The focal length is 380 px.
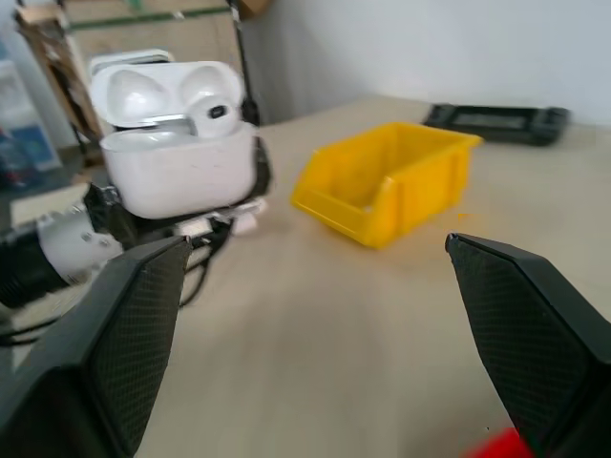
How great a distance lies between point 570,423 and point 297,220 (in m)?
0.399

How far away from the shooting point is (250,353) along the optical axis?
288 mm

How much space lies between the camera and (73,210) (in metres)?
0.268

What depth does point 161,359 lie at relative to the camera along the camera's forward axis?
79 mm

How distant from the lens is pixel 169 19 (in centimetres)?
94.1

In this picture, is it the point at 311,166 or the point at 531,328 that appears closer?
the point at 531,328

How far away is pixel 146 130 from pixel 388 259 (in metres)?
0.268

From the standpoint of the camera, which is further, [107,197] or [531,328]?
[107,197]

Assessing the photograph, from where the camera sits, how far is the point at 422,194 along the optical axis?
386mm

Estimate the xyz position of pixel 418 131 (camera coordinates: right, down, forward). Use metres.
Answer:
(0.153, -0.126, 0.484)

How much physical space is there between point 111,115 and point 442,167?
0.323 metres

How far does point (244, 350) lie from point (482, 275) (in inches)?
9.33

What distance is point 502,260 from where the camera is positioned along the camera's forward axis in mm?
77

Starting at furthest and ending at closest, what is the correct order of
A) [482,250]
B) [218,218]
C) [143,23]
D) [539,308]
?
[143,23] > [218,218] > [482,250] > [539,308]

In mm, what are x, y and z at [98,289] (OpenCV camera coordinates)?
(-36, 11, 67)

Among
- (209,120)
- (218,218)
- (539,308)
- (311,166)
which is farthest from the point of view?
(311,166)

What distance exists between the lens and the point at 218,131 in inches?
6.69

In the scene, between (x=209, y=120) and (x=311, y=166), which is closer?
(x=209, y=120)

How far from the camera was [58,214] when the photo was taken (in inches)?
10.62

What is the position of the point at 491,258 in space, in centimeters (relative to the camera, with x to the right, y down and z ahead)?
(4.1, 0.6, 8.1)

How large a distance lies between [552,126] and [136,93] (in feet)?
1.987

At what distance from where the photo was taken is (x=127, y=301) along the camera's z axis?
0.214ft
